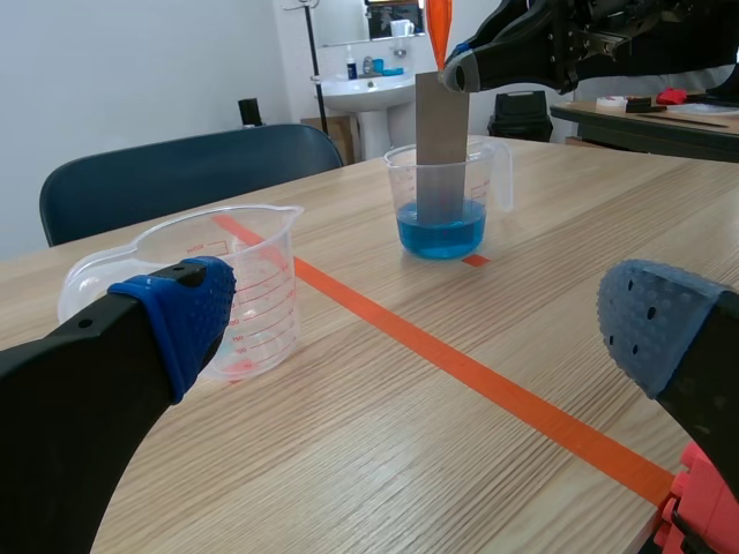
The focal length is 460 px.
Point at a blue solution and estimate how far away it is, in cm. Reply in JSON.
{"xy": [447, 241], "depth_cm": 38.3}
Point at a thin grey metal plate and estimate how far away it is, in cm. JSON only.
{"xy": [442, 110], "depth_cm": 34.8}
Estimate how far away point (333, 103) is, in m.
2.276
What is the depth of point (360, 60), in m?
2.493
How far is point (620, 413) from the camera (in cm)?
22.5
